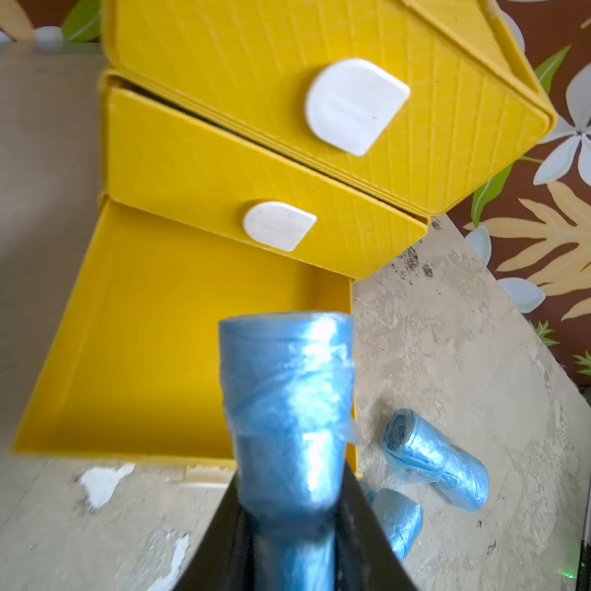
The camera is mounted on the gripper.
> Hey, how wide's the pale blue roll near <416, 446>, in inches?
1.5 in
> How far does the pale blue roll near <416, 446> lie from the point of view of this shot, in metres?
0.280 m
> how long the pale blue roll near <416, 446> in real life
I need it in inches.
4.2 in
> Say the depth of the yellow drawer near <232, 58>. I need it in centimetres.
12.6 cm
